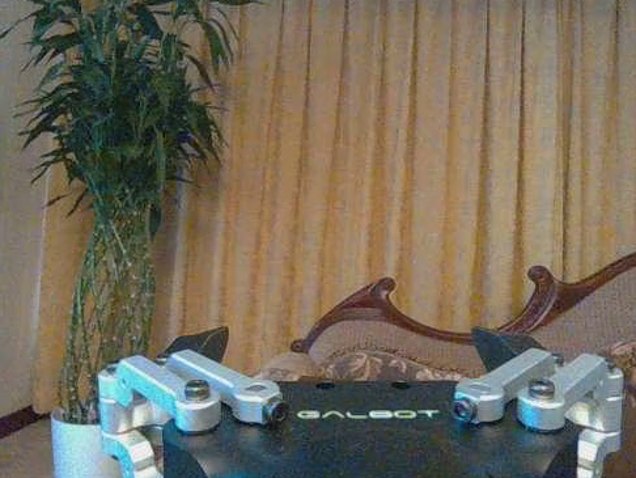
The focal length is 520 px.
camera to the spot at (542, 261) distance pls About 2317 mm
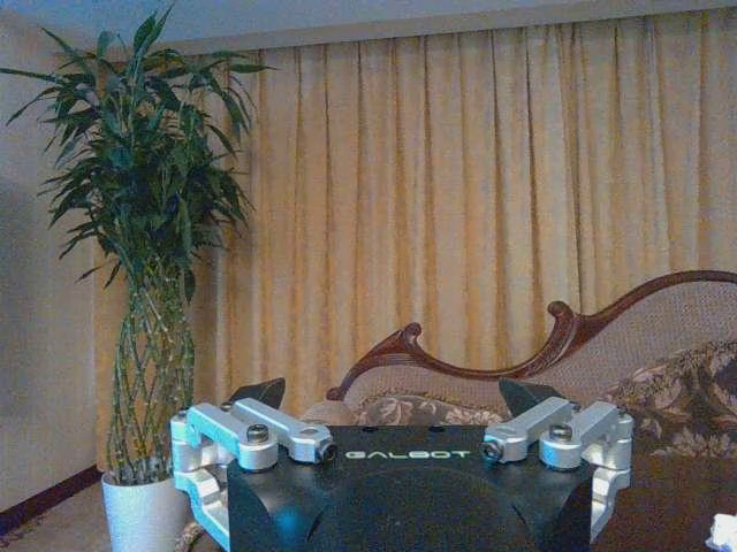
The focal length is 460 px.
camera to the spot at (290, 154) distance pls About 2419 mm
